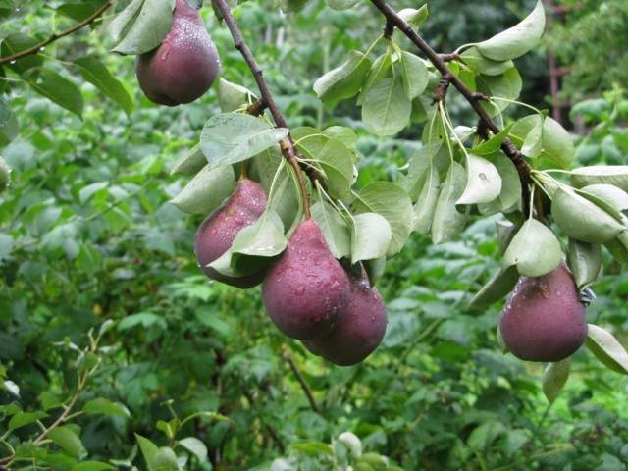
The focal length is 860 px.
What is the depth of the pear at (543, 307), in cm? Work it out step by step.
Opposite edges: (560, 265), (560, 361)
True size ≈ 9.5 cm
Size in pixels = 361 - 265 = 96 px
Distance = focal length × true size / size in pixels = 860 × 9.5 / 96 = 85.1 cm
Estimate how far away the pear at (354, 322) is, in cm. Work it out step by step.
Opposite edges: (367, 274), (310, 351)
True size ≈ 9.0 cm
Size in pixels = √((367 - 310)² + (351 - 274)²) = 96 px
Distance = focal length × true size / size in pixels = 860 × 9.0 / 96 = 80.6 cm
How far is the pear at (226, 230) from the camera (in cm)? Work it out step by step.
Opposite edges: (244, 178), (243, 289)
True size ≈ 10.5 cm
Size in pixels = √((244 - 243)² + (289 - 178)²) = 111 px
Distance = focal length × true size / size in pixels = 860 × 10.5 / 111 = 81.4 cm
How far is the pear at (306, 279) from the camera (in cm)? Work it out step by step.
Opposite edges: (328, 244), (277, 327)
True size ≈ 8.4 cm
Size in pixels = √((328 - 277)² + (327 - 244)²) = 97 px
Distance = focal length × true size / size in pixels = 860 × 8.4 / 97 = 74.5 cm
